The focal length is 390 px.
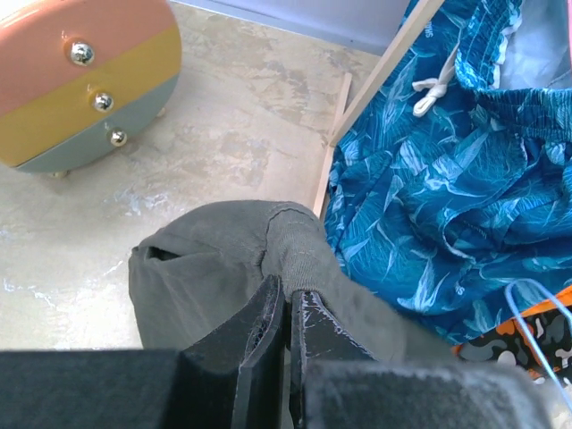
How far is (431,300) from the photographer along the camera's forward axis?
0.383 meters

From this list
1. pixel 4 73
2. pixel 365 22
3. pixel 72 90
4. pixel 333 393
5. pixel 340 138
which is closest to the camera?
pixel 333 393

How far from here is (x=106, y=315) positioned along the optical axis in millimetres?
481

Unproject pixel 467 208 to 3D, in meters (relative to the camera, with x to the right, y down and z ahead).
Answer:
(0.157, -0.005, 0.320)

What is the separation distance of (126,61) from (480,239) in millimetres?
387

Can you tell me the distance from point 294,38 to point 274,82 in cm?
10.1

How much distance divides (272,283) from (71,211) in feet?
1.533

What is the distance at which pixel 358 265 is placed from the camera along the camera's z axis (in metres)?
0.483

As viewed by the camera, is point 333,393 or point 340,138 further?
point 340,138

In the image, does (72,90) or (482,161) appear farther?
(72,90)

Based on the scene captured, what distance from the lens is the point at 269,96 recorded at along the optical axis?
619 millimetres

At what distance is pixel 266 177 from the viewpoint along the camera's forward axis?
575mm

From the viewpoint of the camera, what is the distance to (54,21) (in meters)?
0.318

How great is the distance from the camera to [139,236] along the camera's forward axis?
51.5 centimetres

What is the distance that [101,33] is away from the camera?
35.7cm

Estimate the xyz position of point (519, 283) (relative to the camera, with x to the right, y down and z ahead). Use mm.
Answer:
(191, 57, 299)

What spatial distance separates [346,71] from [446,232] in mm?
416

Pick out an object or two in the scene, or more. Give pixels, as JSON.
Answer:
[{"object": "shorts", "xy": [204, 268]}]
